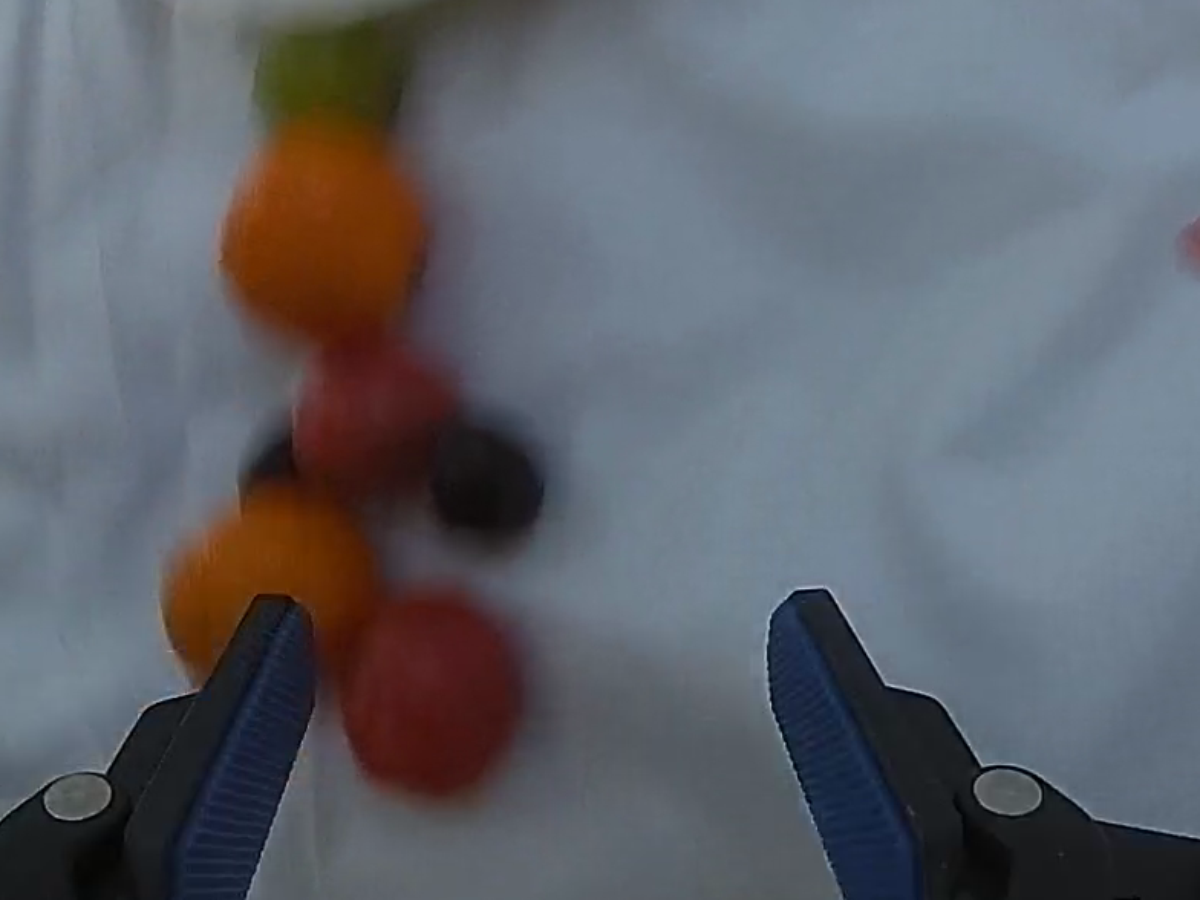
Prompt: If the photo were flipped upside down, which of the tangerine at (322, 227) or the green fruit at (326, 74) would end up nearer the top edge?
Response: the tangerine

Prompt: If a banner gradually covered the image from the bottom up, which of the red fruit at (433, 694) or the green fruit at (326, 74) would be hidden first?
Response: the red fruit

